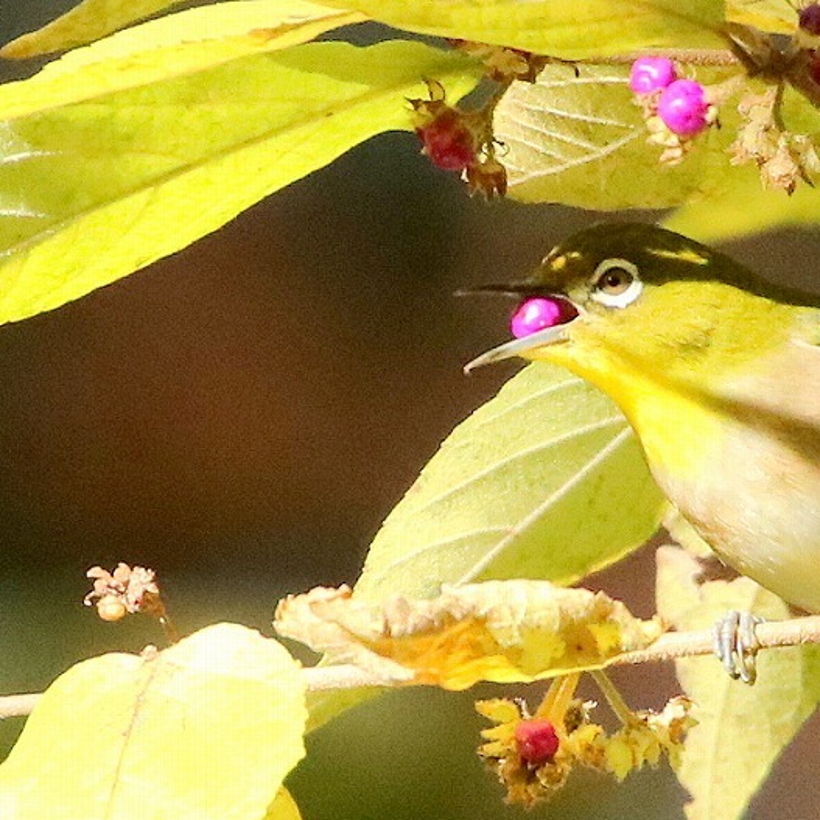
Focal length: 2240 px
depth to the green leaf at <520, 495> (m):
0.272
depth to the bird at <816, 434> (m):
0.295
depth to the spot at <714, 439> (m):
0.294
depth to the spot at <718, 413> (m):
0.298
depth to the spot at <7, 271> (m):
0.238
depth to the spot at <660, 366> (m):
0.302
